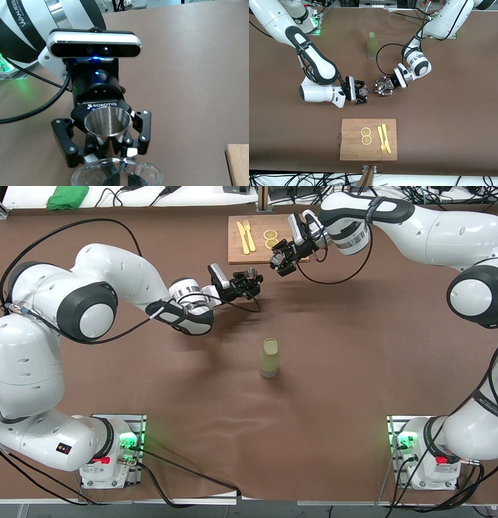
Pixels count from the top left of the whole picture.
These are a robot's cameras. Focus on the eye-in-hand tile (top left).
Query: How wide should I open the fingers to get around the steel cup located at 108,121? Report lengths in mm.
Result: About 45 mm across.
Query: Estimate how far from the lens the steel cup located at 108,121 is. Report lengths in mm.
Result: Roughly 211 mm from the viewpoint.
